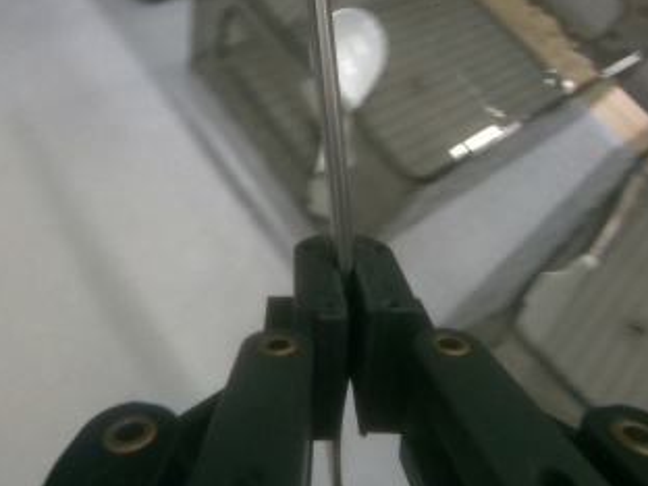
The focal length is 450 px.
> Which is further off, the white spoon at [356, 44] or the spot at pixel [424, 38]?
the spot at pixel [424, 38]
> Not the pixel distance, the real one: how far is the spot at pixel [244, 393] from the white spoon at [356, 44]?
I'd say 251 millimetres.
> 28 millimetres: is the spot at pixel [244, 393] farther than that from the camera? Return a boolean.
true
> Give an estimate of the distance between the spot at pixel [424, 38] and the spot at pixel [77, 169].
roughly 248 millimetres
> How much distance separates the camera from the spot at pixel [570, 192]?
300 millimetres.
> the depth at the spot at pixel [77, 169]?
It's about 205 millimetres away.
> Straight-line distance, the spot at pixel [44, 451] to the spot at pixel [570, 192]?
Estimated: 316 millimetres.
